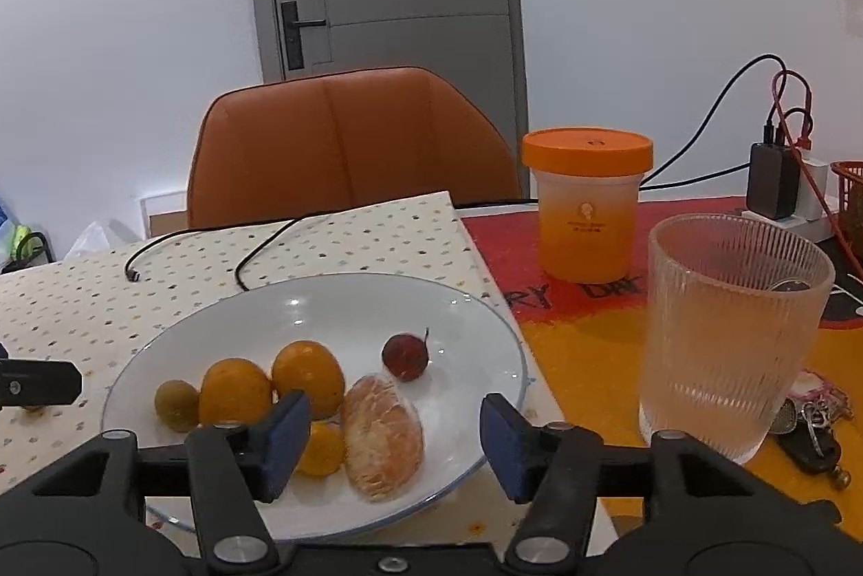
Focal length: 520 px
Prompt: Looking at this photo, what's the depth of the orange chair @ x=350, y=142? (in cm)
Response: 73.7 cm.

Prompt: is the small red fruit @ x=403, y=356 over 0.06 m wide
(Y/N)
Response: N.

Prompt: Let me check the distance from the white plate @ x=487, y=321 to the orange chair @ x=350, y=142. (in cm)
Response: 53.3 cm.

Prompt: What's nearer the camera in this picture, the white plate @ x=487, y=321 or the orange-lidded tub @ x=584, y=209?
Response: The white plate.

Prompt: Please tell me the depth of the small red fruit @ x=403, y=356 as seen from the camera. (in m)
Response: 0.266 m.

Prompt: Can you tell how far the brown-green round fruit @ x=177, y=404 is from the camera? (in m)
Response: 0.235 m.

